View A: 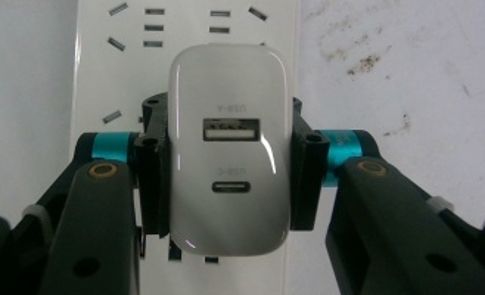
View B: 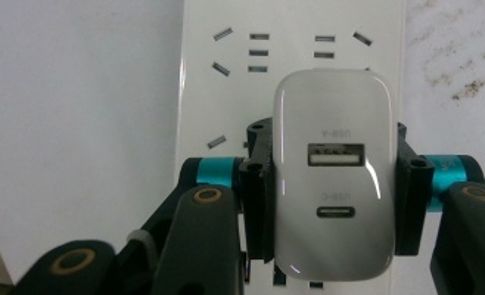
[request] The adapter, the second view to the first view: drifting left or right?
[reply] left
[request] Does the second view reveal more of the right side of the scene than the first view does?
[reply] no
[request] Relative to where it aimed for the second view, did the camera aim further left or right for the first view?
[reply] right
